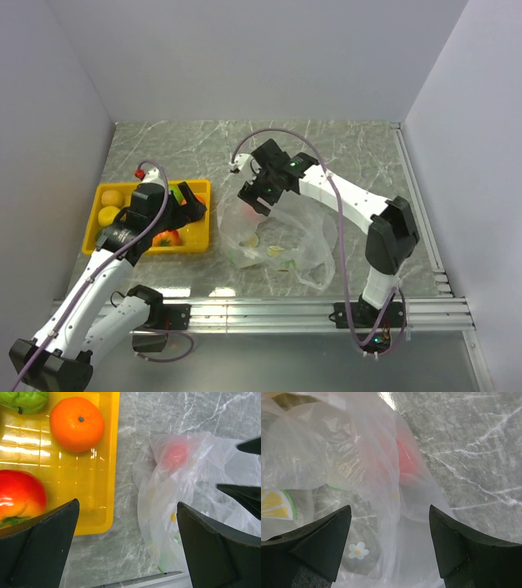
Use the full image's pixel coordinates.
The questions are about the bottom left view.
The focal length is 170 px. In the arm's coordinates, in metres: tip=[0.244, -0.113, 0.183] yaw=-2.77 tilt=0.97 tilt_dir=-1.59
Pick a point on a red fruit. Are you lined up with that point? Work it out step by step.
Red fruit: at (17, 494)
Spot straight below the gripper: (84, 492)
Gap right in the image ≈ -0.091 m
Gap up in the image ≈ 0.003 m
Image right, in the arm's axes = (cos(yaw), sin(yaw)) = (cos(-2.77), sin(-2.77)) = (-0.932, -0.363)
Image up, in the arm's axes = (-sin(yaw), cos(yaw)) = (0.363, -0.932)
Move = gap right × image right + gap up × image up = -0.091 × (-0.932, -0.363) + 0.003 × (0.363, -0.932) = (0.086, 0.030) m
Goal = tip + move = (0.244, -0.113) + (0.086, 0.030) = (0.330, -0.083) m
Distance to move = √(0.086² + 0.030²) = 0.091 m
Lined up (within 0.02 m)? 0.091 ≥ 0.02, so no
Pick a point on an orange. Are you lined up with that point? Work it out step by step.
Orange: at (77, 423)
Spot straight below the gripper: (84, 492)
Gap right in the image ≈ -0.026 m
Gap up in the image ≈ 0.094 m
Image right, in the arm's axes = (cos(yaw), sin(yaw)) = (cos(-2.77), sin(-2.77)) = (-0.932, -0.363)
Image up, in the arm's axes = (-sin(yaw), cos(yaw)) = (0.363, -0.932)
Move = gap right × image right + gap up × image up = -0.026 × (-0.932, -0.363) + 0.094 × (0.363, -0.932) = (0.058, -0.078) m
Goal = tip + move = (0.244, -0.113) + (0.058, -0.078) = (0.302, -0.191) m
Distance to move = √(0.058² + (-0.078)²) = 0.097 m
Lined up (within 0.02 m)? 0.097 ≥ 0.02, so no
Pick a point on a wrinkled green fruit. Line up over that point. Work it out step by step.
Wrinkled green fruit: at (21, 394)
Spot straight below the gripper: (84, 492)
Gap right in the image ≈ -0.089 m
Gap up in the image ≈ 0.123 m
Image right, in the arm's axes = (cos(yaw), sin(yaw)) = (cos(-2.77), sin(-2.77)) = (-0.932, -0.363)
Image up, in the arm's axes = (-sin(yaw), cos(yaw)) = (0.363, -0.932)
Move = gap right × image right + gap up × image up = -0.089 × (-0.932, -0.363) + 0.123 × (0.363, -0.932) = (0.128, -0.082) m
Goal = tip + move = (0.244, -0.113) + (0.128, -0.082) = (0.372, -0.195) m
Distance to move = √(0.128² + (-0.082)²) = 0.152 m
Lined up before the move (within 0.02 m)? 0.152 ≥ 0.02, so no
